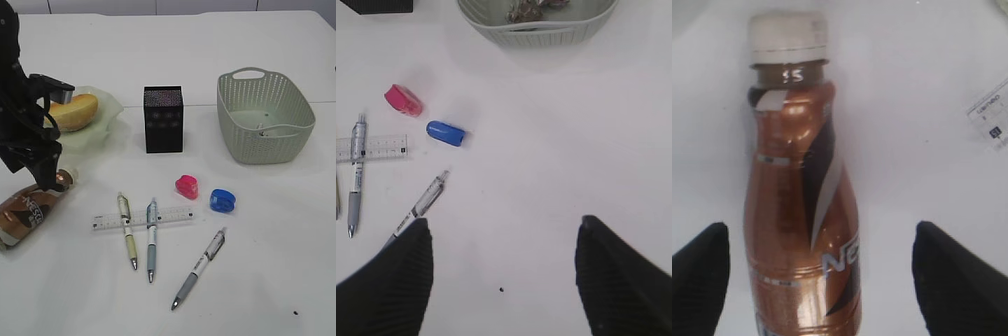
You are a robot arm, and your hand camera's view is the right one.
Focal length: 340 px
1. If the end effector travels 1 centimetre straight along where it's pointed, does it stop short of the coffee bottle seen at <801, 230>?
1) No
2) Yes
2)
